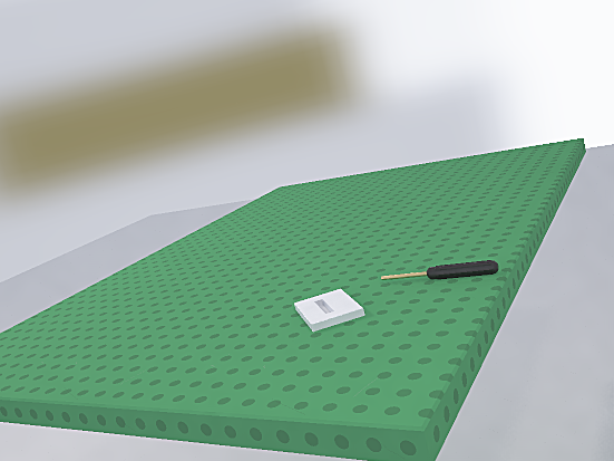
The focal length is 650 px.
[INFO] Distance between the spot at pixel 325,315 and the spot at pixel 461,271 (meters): 0.149 meters
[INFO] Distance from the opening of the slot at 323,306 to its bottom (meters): 0.006 meters
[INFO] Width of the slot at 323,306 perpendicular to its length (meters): 0.009 meters
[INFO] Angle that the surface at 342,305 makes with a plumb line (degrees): 90 deg
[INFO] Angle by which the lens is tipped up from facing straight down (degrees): 77 deg
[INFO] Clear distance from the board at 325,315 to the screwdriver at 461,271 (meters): 0.045 meters
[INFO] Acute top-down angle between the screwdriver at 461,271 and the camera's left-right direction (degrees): 21 deg
